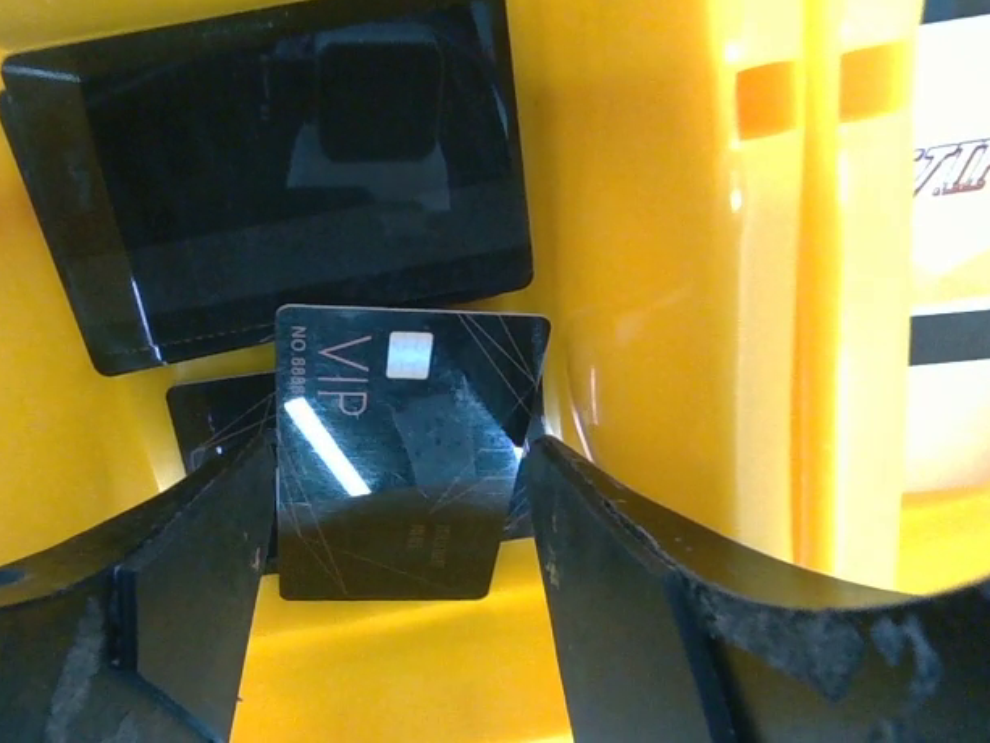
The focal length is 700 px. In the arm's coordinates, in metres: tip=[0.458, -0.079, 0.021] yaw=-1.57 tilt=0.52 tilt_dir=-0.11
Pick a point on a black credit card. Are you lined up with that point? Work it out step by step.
Black credit card: at (407, 383)
Going straight down, the gripper lands at: (398, 449)
Gap right in the image ≈ 0.002 m
Gap up in the image ≈ 0.016 m
Image right, in the arm's axes = (cos(yaw), sin(yaw)) = (cos(-1.57), sin(-1.57)) = (0.001, -1.000)
Image up, in the arm's axes = (-sin(yaw), cos(yaw)) = (1.000, 0.001)
Move = gap right × image right + gap up × image up = 0.002 × (0.001, -1.000) + 0.016 × (1.000, 0.001) = (0.016, -0.002) m
Goal = tip + move = (0.458, -0.079) + (0.016, -0.002) = (0.474, -0.081) m
Length of the move = √(0.016² + (-0.002)²) = 0.016 m
Lined up (within 0.02 m)? 0.016 < 0.02, so yes
